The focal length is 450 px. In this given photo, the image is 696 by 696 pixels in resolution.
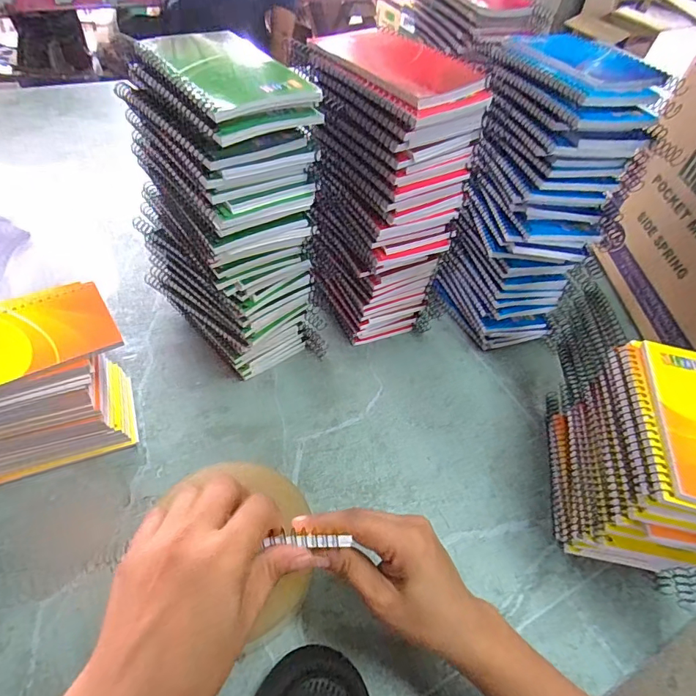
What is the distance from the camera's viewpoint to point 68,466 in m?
0.406

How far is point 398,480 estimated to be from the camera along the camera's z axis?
0.427 meters

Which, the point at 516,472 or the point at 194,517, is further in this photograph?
the point at 516,472

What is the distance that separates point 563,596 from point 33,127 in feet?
3.500

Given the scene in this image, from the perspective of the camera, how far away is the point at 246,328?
0.426 meters

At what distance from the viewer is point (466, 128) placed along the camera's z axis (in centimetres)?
35.9

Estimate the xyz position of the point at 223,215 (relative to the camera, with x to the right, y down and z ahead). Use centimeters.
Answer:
(-8.8, -9.4, 31.7)

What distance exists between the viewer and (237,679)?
32.2 centimetres

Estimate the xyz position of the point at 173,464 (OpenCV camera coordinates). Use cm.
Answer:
(-16.3, 10.8, 41.6)

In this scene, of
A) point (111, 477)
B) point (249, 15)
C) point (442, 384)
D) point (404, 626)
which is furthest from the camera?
point (249, 15)

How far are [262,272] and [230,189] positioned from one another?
0.295ft

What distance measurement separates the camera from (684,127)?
1.766 ft

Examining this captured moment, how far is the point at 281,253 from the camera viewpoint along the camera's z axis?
39.1 centimetres

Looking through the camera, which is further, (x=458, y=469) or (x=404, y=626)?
(x=458, y=469)

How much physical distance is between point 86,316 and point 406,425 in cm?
31.0

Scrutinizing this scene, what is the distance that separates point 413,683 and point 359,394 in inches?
10.01

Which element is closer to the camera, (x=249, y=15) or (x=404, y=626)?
(x=404, y=626)

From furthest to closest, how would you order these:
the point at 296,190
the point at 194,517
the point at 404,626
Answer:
the point at 296,190 > the point at 404,626 > the point at 194,517

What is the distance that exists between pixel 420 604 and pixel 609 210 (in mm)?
386

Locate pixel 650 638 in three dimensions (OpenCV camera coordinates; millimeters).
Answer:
(249, 239, 366)

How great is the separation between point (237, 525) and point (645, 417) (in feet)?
0.908

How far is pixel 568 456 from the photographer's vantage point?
0.420 meters

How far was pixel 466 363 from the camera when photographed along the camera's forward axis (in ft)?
1.733
